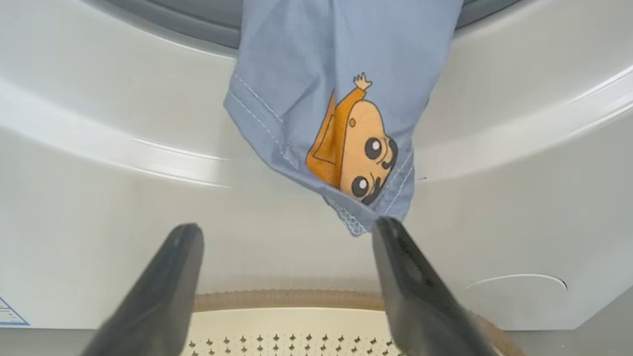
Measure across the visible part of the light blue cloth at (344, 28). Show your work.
Real span ≈ 8.0 cm
Edge pixels: (245, 2), (447, 56)
Span in pixels = √((447 − 245)² + (56 − 2)²) = 209 px
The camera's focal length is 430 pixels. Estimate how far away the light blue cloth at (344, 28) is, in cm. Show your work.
Depth = focal length × real span / span in pixels = 430 × 8.0 / 209 = 16.5 cm
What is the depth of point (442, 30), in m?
0.157
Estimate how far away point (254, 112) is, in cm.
16.1
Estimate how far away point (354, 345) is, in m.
0.316
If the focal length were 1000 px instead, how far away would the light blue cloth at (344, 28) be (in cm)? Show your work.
Depth = focal length × real span / span in pixels = 1000 × 8.0 / 209 = 38.3 cm
